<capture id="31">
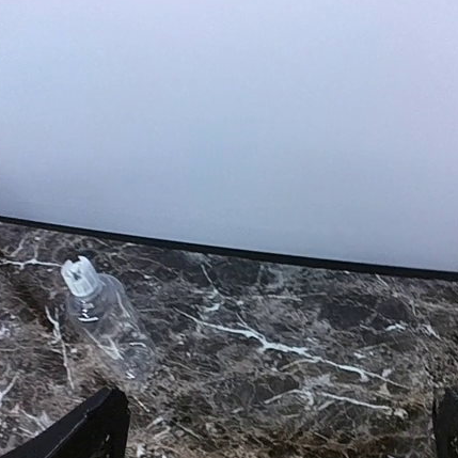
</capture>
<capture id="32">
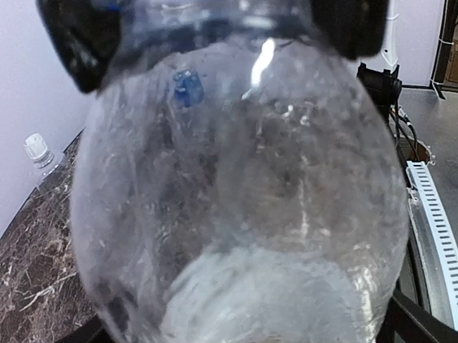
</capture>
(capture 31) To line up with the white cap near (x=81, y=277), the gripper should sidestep left.
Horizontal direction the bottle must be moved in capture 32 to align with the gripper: right.
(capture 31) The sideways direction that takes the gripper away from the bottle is right.
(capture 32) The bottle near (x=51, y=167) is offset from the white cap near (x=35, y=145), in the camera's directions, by 14 millimeters to the right, 32 millimeters down and 23 millimeters forward.
